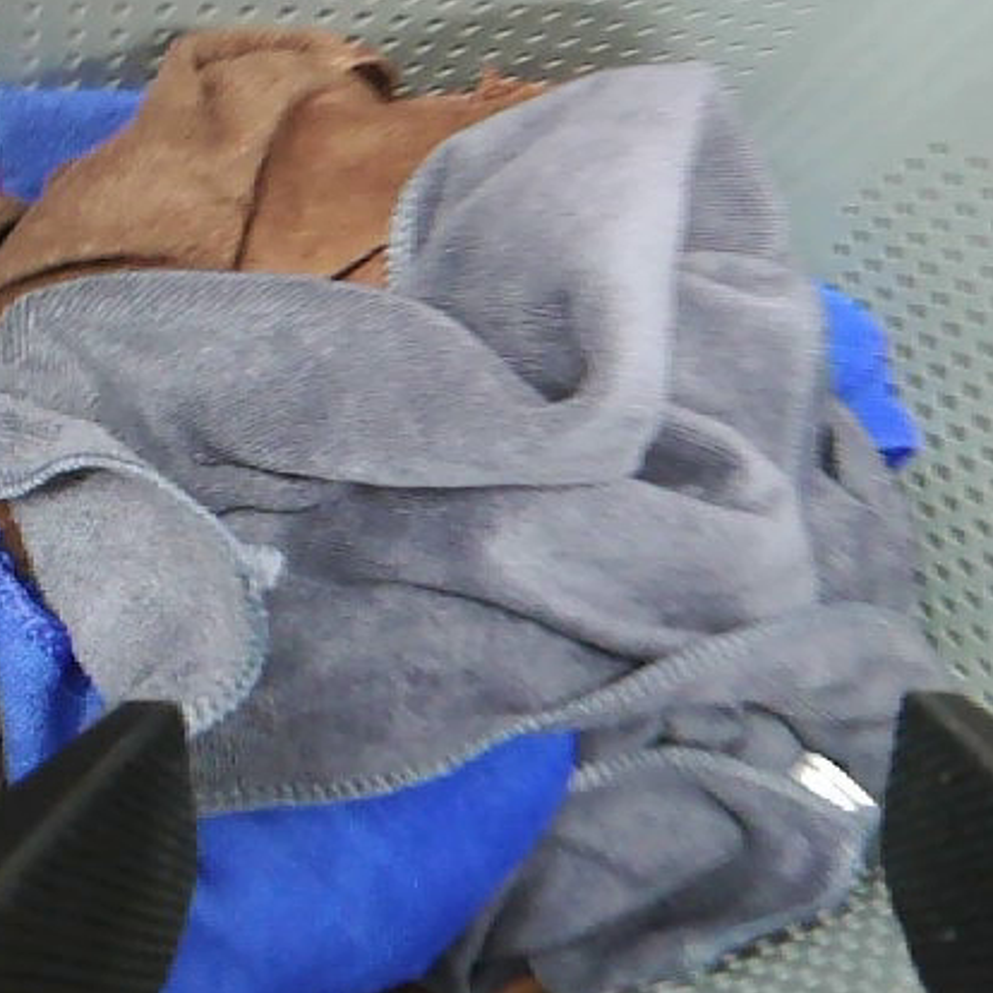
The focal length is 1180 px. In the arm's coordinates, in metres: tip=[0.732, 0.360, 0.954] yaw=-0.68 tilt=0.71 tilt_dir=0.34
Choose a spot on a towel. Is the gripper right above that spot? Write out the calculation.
Towel: pixel (497, 500)
Going straight down, the gripper lands at: (230, 762)
Gap right in the image ≈ 0.053 m
Gap up in the image ≈ 0.058 m
Image right, in the arm's axes = (cos(yaw), sin(yaw)) = (cos(-0.68), sin(-0.68)) = (0.778, -0.629)
Image up, in the arm's axes = (-sin(yaw), cos(yaw)) = (0.629, 0.778)
Move = gap right × image right + gap up × image up = 0.053 × (0.778, -0.629) + 0.058 × (0.629, 0.778) = (0.078, 0.012) m
Target = tip + move = (0.732, 0.360) + (0.078, 0.012) = (0.810, 0.372) m
Distance to move = √(0.078² + 0.012²) = 0.079 m
Lined up (within 0.02 m)? 0.079 ≥ 0.02, so no
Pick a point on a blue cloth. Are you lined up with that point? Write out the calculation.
Blue cloth: pixel (353, 886)
Going straight down, the gripper lands at: (230, 762)
Gap right in the image ≈ 0.027 m
Gap up in the image ≈ -0.026 m
Image right, in the arm's axes = (cos(yaw), sin(yaw)) = (cos(-0.68), sin(-0.68)) = (0.778, -0.629)
Image up, in the arm's axes = (-sin(yaw), cos(yaw)) = (0.629, 0.778)
Move = gap right × image right + gap up × image up = 0.027 × (0.778, -0.629) + (-0.026) × (0.629, 0.778) = (0.005, -0.037) m
Target = tip + move = (0.732, 0.360) + (0.005, -0.037) = (0.737, 0.323) m
Distance to move = √(0.005² + (-0.037)²) = 0.037 m
Lined up (within 0.02 m)? 0.037 ≥ 0.02, so no
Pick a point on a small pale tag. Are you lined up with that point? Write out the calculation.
Small pale tag: pixel (831, 783)
Going straight down, the gripper lands at: (230, 762)
Gap right in the image ≈ 0.164 m
Gap up in the image ≈ -0.005 m
Image right, in the arm's axes = (cos(yaw), sin(yaw)) = (cos(-0.68), sin(-0.68)) = (0.778, -0.629)
Image up, in the arm's axes = (-sin(yaw), cos(yaw)) = (0.629, 0.778)
Move = gap right × image right + gap up × image up = 0.164 × (0.778, -0.629) + (-0.005) × (0.629, 0.778) = (0.124, -0.107) m
Target = tip + move = (0.732, 0.360) + (0.124, -0.107) = (0.856, 0.253) m
Distance to move = √(0.124² + (-0.107)²) = 0.164 m
Lined up (within 0.02 m)? 0.164 ≥ 0.02, so no
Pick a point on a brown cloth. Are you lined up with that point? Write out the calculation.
Brown cloth: pixel (185, 164)
Going straight down, the gripper lands at: (230, 762)
Gap right in the image ≈ -0.018 m
Gap up in the image ≈ 0.137 m
Image right, in the arm's axes = (cos(yaw), sin(yaw)) = (cos(-0.68), sin(-0.68)) = (0.778, -0.629)
Image up, in the arm's axes = (-sin(yaw), cos(yaw)) = (0.629, 0.778)
Move = gap right × image right + gap up × image up = -0.018 × (0.778, -0.629) + 0.137 × (0.629, 0.778) = (0.072, 0.118) m
Target = tip + move = (0.732, 0.360) + (0.072, 0.118) = (0.804, 0.478) m
Distance to move = √(0.072² + 0.118²) = 0.138 m
Lined up (within 0.02 m)? 0.138 ≥ 0.02, so no
